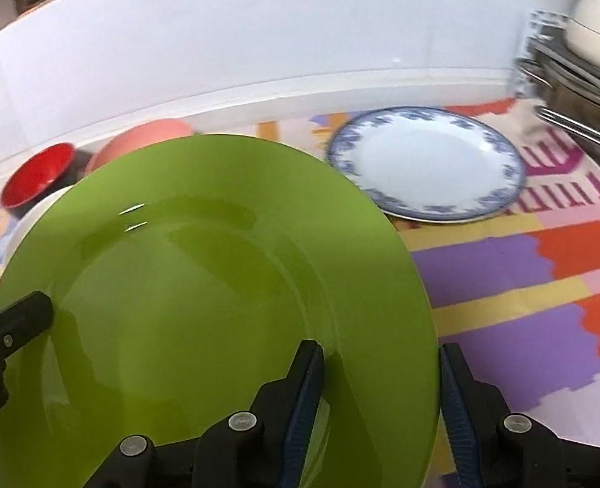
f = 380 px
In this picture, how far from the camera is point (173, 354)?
It's about 14.6 cm away.

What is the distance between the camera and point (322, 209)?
Depth: 15.3 cm.

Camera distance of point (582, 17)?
28.4 cm or so.

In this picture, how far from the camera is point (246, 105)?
Depth: 44.6 cm.

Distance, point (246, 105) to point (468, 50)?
Roughly 30.6 cm in a straight line.

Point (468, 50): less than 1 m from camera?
yes

